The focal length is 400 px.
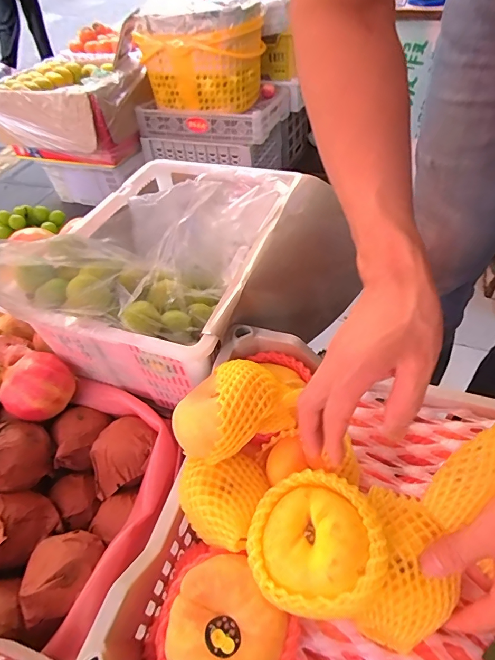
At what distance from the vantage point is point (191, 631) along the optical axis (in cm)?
28.9

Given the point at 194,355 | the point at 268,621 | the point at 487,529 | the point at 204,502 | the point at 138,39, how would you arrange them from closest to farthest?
the point at 487,529
the point at 268,621
the point at 204,502
the point at 194,355
the point at 138,39

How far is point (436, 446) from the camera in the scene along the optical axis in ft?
1.401

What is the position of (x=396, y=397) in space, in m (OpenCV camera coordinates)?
(0.108, 0.049, 0.293)

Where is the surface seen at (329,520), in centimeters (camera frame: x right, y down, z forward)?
(6.1, 14.3, 30.2)

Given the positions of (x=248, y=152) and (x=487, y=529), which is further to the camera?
(x=248, y=152)

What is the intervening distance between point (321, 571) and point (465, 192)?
1.456ft

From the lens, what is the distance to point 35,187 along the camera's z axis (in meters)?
1.899

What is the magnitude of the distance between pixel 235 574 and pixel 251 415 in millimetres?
122

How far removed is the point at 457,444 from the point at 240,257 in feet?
1.143

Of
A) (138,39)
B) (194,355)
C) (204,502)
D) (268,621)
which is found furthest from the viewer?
(138,39)

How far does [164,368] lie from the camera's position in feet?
1.555

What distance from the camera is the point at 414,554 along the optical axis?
0.318 meters

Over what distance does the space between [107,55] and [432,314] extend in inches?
70.42

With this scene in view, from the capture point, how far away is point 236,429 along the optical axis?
1.127ft

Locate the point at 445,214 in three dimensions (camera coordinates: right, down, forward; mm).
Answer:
(247, -145, 505)

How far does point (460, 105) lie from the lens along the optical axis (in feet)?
1.467

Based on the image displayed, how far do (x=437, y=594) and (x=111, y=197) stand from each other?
2.143 ft

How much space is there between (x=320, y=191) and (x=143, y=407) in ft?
1.400

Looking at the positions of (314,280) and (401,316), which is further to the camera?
(314,280)

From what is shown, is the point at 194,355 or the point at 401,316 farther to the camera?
the point at 194,355

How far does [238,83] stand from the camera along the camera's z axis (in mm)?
1260

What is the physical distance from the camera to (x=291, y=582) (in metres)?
0.289
